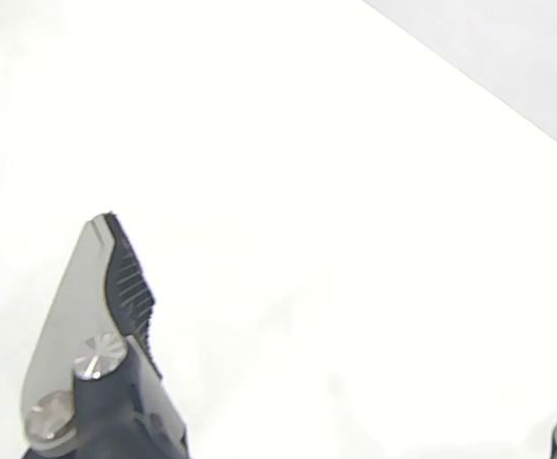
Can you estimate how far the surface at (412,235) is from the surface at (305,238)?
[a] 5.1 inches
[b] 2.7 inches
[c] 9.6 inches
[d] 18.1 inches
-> [b] 2.7 inches
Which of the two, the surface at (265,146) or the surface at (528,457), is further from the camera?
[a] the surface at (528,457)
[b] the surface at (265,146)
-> [b] the surface at (265,146)
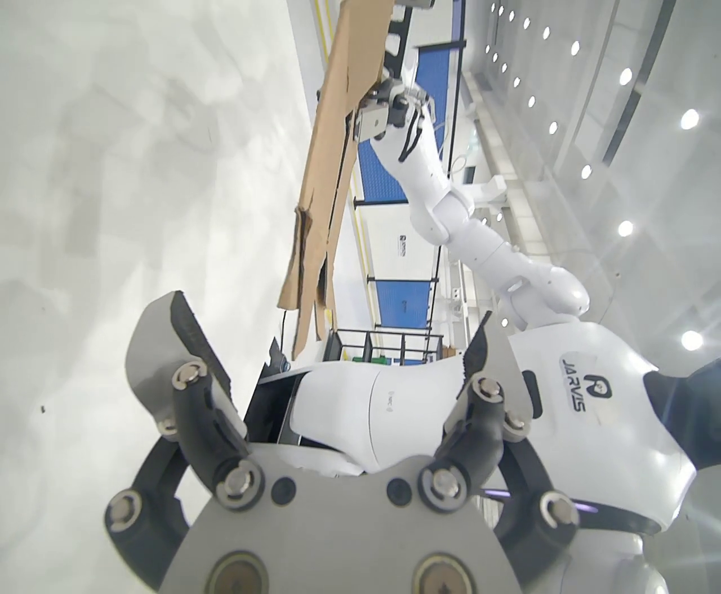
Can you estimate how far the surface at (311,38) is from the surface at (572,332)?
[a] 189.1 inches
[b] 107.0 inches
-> [b] 107.0 inches
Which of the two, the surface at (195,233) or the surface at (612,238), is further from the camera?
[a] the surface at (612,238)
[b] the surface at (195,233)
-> [a] the surface at (612,238)
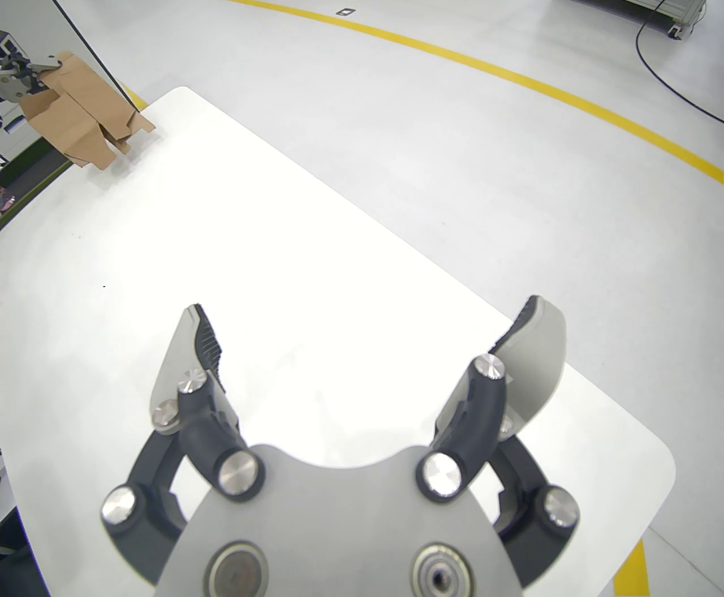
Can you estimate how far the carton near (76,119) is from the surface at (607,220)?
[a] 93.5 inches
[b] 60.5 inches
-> [b] 60.5 inches
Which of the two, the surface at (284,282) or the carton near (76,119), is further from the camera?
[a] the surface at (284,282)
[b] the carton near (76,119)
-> [b] the carton near (76,119)
